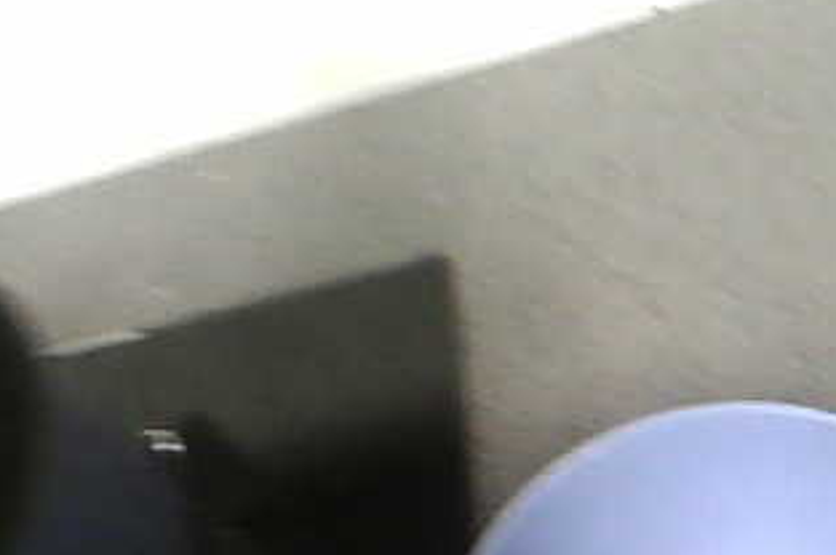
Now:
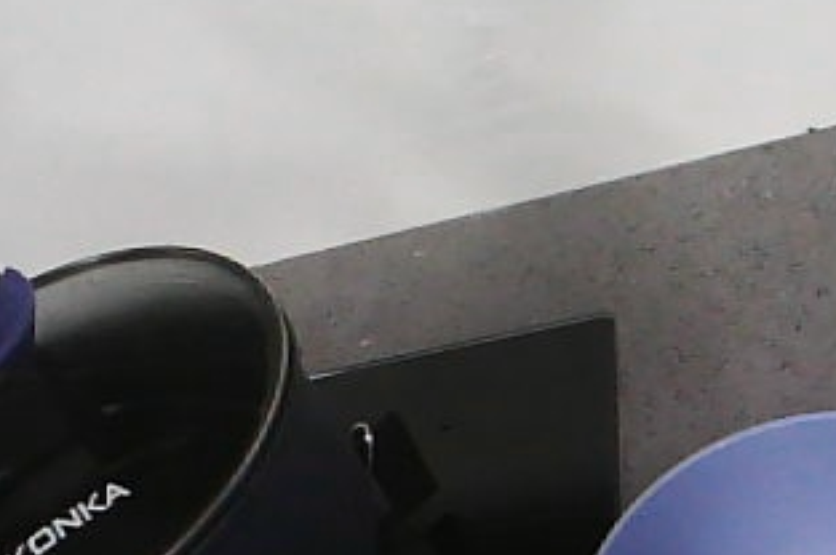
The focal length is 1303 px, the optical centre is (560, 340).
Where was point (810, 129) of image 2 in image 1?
[654, 9]
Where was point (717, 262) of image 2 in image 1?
[560, 181]
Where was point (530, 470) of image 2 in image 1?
[364, 455]
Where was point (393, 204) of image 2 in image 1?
[170, 119]
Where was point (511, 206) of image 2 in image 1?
[313, 114]
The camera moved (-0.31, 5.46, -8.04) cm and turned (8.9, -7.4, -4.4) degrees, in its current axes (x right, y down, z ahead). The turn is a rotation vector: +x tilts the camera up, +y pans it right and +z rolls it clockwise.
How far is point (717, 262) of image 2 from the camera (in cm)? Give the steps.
Same point in image 1: (560, 181)
Lens distortion: small
With the camera's turn undone = (560, 181) rotated by (-8.9, 7.4, 4.4) degrees = (733, 391)
Disparity in y = 391 − 262 = 129 px
Pixels from centre = 391 − 340 = 51 px
Depth = (focal length × move down − pixels from centre × move ahead) / disparity = (1303 × 5.46 − 51 × (-8.04)) / 129 = (7114.38 − (-410.04)) / 129 = 7524.42 / 129 = 58.3 cm
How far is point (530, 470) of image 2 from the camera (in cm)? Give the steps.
Same point in image 1: (364, 455)
Lens distortion: small
With the camera's turn undone = (364, 455) rotated by (-8.9, 7.4, 4.4) degrees = (515, 652)
Disparity in y = 652 − 470 = 182 px
Pixels from centre = 652 − 340 = 312 px
Depth = (focal length × move down − pixels from centre × move ahead) / disparity = (1303 × 5.46 − 312 × (-8.04)) / 182 = (7114.38 − (-2508.48)) / 182 = 9622.86 / 182 = 52.9 cm
